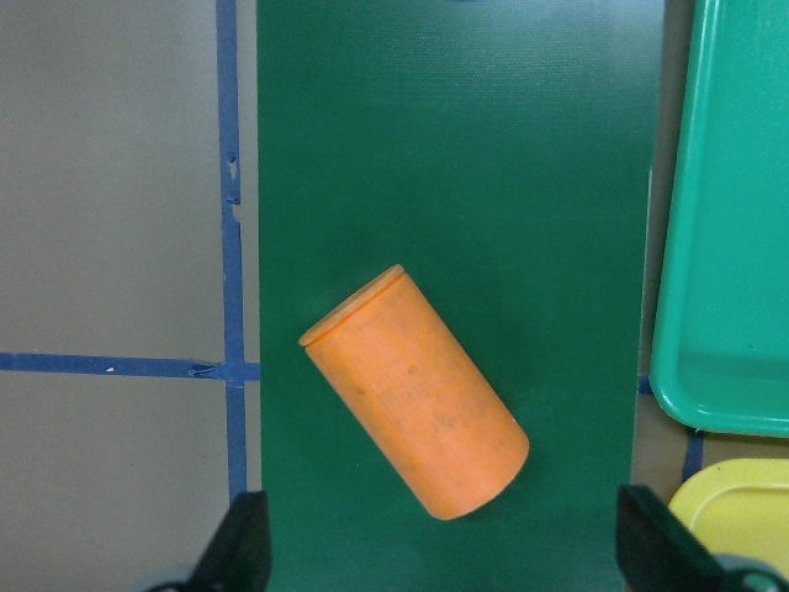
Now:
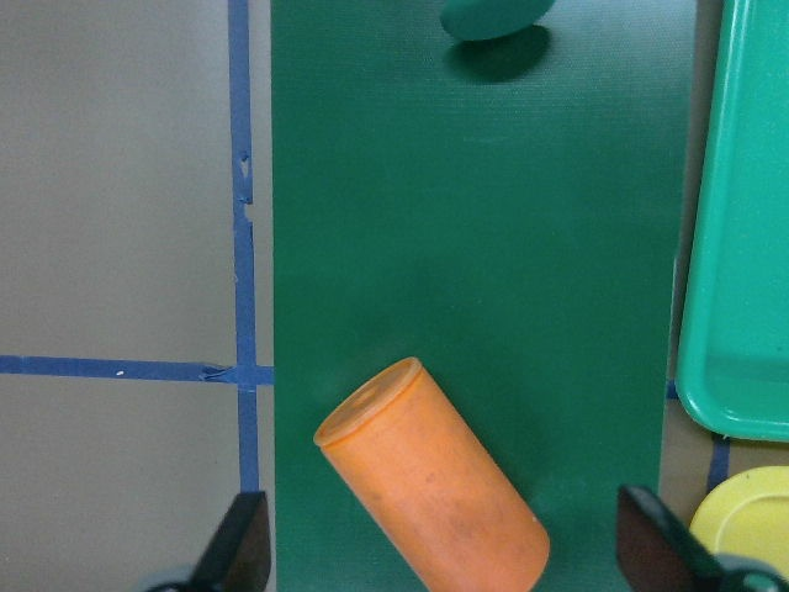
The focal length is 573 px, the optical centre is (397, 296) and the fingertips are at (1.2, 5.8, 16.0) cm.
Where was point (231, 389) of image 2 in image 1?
[219, 385]
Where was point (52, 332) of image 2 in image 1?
[43, 329]
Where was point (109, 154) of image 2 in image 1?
[99, 155]
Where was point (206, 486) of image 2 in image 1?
[195, 480]
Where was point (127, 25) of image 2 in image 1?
[118, 29]
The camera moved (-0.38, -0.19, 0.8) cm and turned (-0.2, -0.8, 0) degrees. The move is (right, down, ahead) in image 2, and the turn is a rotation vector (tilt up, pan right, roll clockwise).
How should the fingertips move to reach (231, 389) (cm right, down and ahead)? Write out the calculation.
Same point in image 1: (219, 385)
Lens distortion: small
Corrected for the turn = (219, 385) rotated by (0.2, 0.8, 0) degrees = (228, 383)
Disparity in y = 383 − 389 = -6 px, too small to triangulate
Estimated depth ≈ 29.6 cm
Right of the camera = (x − centre x) × depth ÷ focal length = (231 − 397) × 29.6 ÷ 573 = -8.6 cm
Down from the camera = (y − centre y) × depth ÷ focal length = (389 − 296) × 29.6 ÷ 573 = 4.8 cm
From the fingertips = (right, down, depth) − fingertips = (-8.6, 4.8, 29.6) − (1.2, 5.8, 16.0) = (-9.8, -1.0, 13.6) cm
Would the fingertips close on that exact spot? no
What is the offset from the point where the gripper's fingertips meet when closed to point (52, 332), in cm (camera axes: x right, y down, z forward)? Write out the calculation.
Same point in image 1: (43, 329)
Lens distortion: small
Corrected for the turn = (43, 329) rotated by (0.2, 0.8, 0) degrees = (54, 327)
Disparity in y = 327 − 332 = -5 px, too small to triangulate
Estimated depth ≈ 30.1 cm
Right of the camera = (x − centre x) × depth ÷ focal length = (52 − 397) × 30.1 ÷ 573 = -18.1 cm
Down from the camera = (y − centre y) × depth ÷ focal length = (332 − 296) × 30.1 ÷ 573 = 1.9 cm
From the fingertips = (right, down, depth) − fingertips = (-18.1, 1.9, 30.1) − (1.2, 5.8, 16.0) = (-19.3, -3.9, 14.1) cm
Would the fingertips close on that exact spot? no
